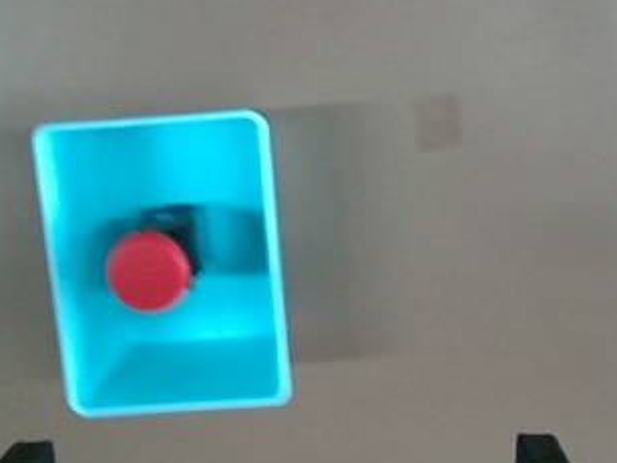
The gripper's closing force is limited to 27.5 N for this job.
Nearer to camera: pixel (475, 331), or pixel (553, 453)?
Pixel (553, 453)
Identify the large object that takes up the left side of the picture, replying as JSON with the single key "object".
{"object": "cyan rectangular bin"}
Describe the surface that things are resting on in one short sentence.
It is a plain, flat, greyish-beige surface.
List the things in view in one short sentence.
There is a cyan bin holding a round red object with a black part beneath it, and two dark gripper tips show at the bottom edge.
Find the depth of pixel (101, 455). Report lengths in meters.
0.480 m
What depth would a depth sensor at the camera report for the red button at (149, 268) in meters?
0.369 m
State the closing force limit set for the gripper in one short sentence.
The gripper's closing force is limited to 27.5 N.
